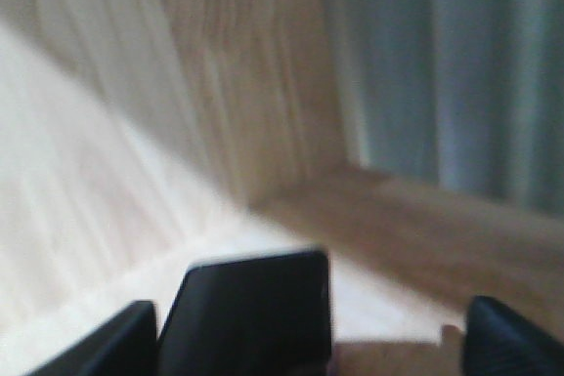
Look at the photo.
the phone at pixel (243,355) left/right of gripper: left
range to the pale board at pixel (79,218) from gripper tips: 0.165 m
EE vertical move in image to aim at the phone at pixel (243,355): down
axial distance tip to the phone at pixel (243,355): 0.057 m
